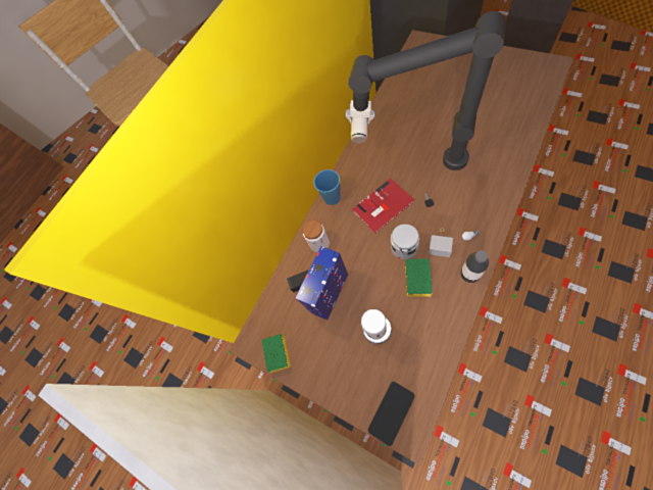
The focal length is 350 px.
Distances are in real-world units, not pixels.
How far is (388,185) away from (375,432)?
0.78 m

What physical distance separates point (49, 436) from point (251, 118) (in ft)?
6.15

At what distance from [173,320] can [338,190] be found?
2.256 feet

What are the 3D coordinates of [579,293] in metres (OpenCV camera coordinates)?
(1.123, 0.216, 1.554)

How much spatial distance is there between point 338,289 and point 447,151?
2.016ft

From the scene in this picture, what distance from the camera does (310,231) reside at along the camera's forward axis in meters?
1.09

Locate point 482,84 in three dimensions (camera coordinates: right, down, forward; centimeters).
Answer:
(40.0, -41.3, 89.9)

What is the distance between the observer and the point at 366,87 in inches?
36.81

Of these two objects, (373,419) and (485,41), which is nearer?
(485,41)

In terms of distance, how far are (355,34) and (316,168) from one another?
59.4cm

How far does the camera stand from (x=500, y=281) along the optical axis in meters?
1.64

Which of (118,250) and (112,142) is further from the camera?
(118,250)

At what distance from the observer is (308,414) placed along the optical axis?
155.7cm

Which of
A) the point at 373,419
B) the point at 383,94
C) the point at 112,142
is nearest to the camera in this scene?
the point at 112,142

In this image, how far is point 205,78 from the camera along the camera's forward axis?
0.89m

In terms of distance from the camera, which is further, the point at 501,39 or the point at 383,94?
the point at 383,94

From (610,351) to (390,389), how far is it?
1.10 meters

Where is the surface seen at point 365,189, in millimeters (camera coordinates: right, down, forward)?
(141, -200, 1256)

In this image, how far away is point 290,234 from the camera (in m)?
1.67

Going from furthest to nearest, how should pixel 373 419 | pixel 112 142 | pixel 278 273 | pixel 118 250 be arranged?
pixel 278 273, pixel 373 419, pixel 118 250, pixel 112 142

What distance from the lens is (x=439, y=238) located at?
3.563ft

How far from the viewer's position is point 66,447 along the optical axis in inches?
66.94

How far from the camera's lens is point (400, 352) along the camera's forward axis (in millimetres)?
1023
